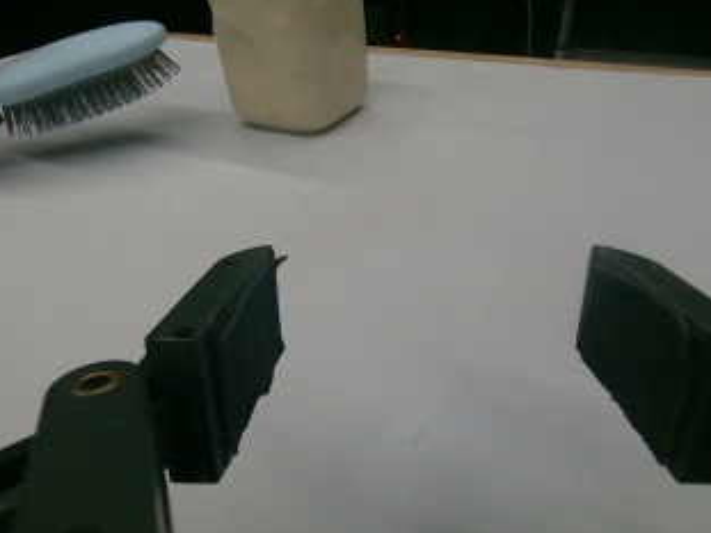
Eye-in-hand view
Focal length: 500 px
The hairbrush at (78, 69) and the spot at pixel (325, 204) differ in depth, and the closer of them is the spot at pixel (325, 204).
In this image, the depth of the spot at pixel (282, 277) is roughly 8.4 inches.
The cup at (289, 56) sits 11.9 inches from the camera.
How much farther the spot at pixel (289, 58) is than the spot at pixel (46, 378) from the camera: 4.8 inches.
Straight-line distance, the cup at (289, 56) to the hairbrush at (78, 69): 4.9 inches.
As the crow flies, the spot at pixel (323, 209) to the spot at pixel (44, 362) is 5.4 inches.
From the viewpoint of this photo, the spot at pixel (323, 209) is 10.2 inches away.
